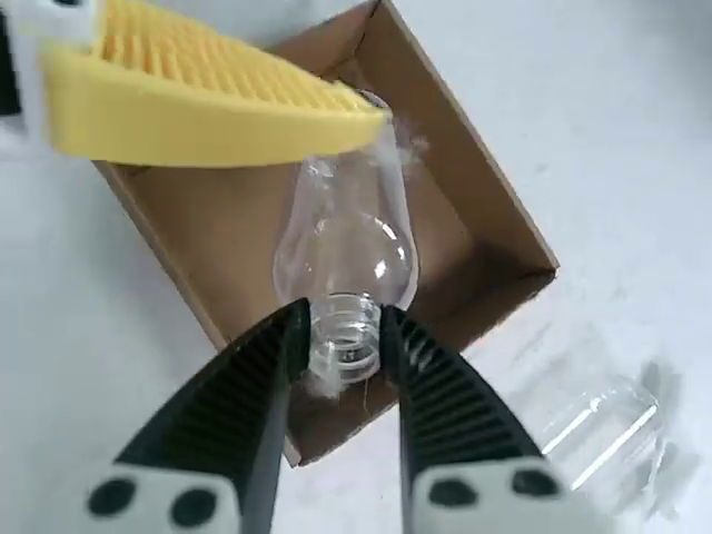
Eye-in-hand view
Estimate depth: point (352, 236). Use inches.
6.0 in from the camera.
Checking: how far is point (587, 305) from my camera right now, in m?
Roughly 0.305 m.
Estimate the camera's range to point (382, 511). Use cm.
25.9 cm.
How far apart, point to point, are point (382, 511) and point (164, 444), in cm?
Estimated: 20.3 cm.
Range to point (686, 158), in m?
Looks like 0.341 m.
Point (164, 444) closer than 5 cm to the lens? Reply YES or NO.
NO.
